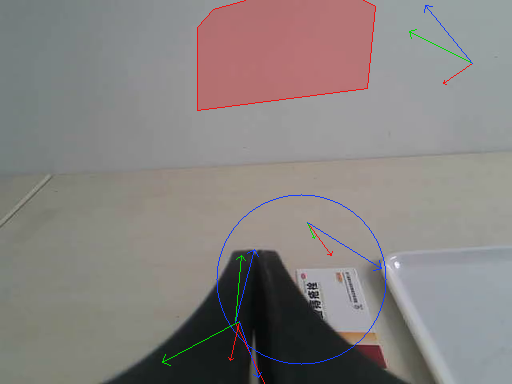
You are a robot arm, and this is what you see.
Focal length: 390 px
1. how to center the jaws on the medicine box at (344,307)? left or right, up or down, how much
Right by 8.5 cm / down by 18.3 cm
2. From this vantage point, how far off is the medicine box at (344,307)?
38.3 cm
